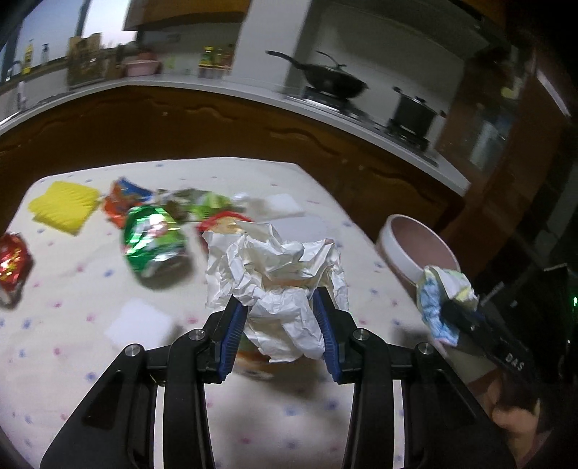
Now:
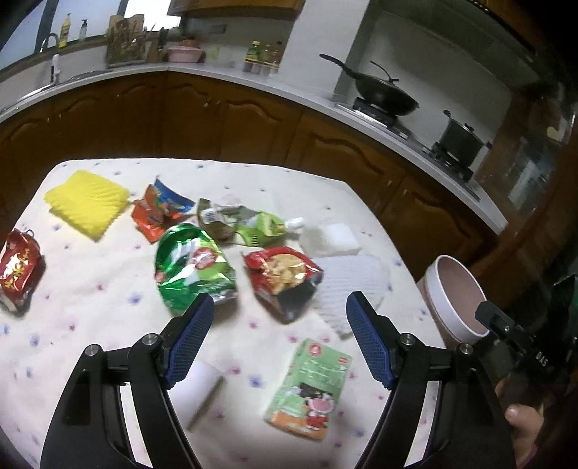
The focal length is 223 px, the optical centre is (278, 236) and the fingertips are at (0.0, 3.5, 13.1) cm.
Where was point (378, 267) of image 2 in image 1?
[324, 226]
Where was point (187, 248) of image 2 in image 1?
[146, 223]
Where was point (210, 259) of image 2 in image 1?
[165, 228]
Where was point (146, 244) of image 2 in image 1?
[116, 230]
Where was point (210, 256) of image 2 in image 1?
[165, 226]
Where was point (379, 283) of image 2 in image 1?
[323, 238]
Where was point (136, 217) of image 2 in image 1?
[106, 210]
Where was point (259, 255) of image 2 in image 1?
[206, 223]
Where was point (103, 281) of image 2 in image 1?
[82, 264]
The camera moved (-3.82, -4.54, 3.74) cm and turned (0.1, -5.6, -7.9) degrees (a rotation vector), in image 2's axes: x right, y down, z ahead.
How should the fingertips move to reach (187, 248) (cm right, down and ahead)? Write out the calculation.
In image 1: (146, 223)
Lens distortion: too large to triangulate
Depth by eye ≈ 20.2 cm
Right of the camera ≈ -8.7 cm
Down from the camera ≈ 1.1 cm
Offset = (right, down, depth) − fingertips = (-8.7, 1.1, 20.2) − (0.0, 3.5, 13.1) = (-8.7, -2.4, 7.1) cm
Would closing now pinch that exact spot? no
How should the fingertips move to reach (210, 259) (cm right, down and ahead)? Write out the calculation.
In image 1: (165, 228)
Lens distortion: small
Corrected for the turn = (165, 228) rotated by (-0.1, 5.6, 7.9) degrees = (193, 215)
Parallax in y = 215 − 259 = -44 px
Pixels from centre = 215 − 236 = -21 px
Depth = (focal length × move down − pixels from centre × move ahead) ÷ parallax = (223 × (-4.54) − (-21) × 3.74) ÷ (-44) = (-1012.42 − (-78.54)) ÷ (-44) = -933.88 ÷ (-44) = 21.2 cm
Right of the camera ≈ -6.7 cm
Down from the camera ≈ 2.2 cm
Offset = (right, down, depth) − fingertips = (-6.7, 2.2, 21.2) − (0.0, 3.5, 13.1) = (-6.7, -1.3, 8.1) cm
Would closing now pinch that exact spot? no
